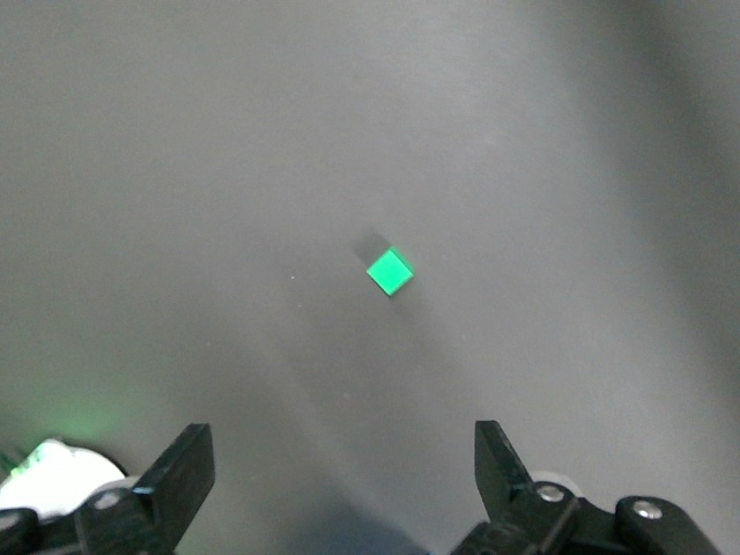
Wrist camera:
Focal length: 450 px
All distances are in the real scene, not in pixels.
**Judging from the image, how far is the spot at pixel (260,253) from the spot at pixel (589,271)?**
roughly 0.371 m

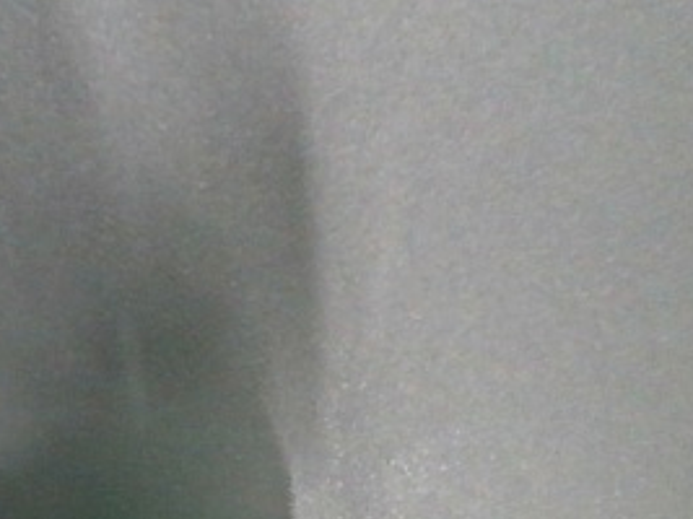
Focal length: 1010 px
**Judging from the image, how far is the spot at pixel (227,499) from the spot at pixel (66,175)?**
roughly 0.059 m

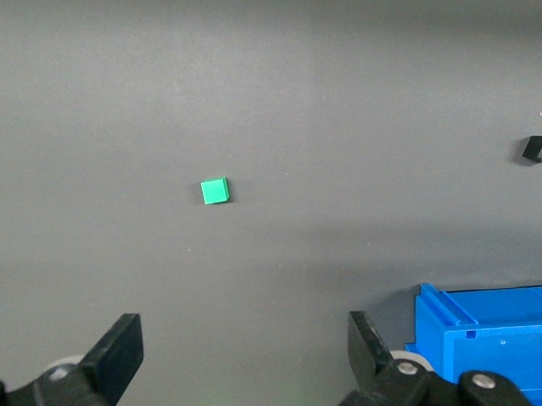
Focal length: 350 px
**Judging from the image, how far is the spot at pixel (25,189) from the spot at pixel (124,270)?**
roughly 0.215 m

